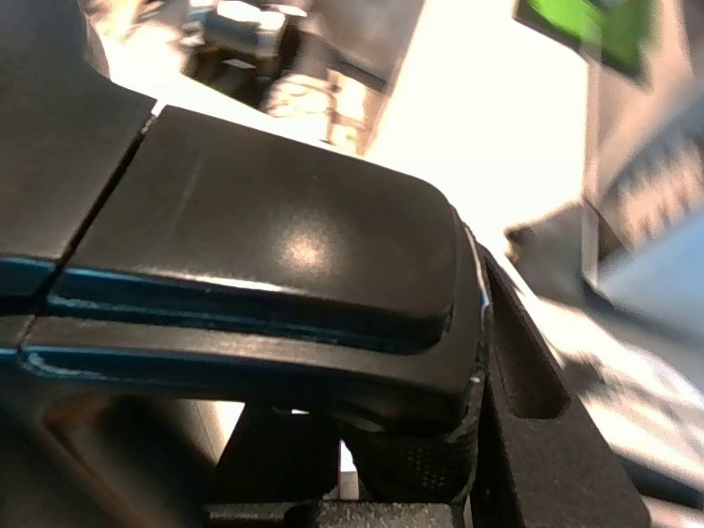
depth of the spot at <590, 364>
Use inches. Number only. 18.4
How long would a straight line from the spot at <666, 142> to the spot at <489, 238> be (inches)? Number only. 7.3
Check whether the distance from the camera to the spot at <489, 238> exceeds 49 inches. no
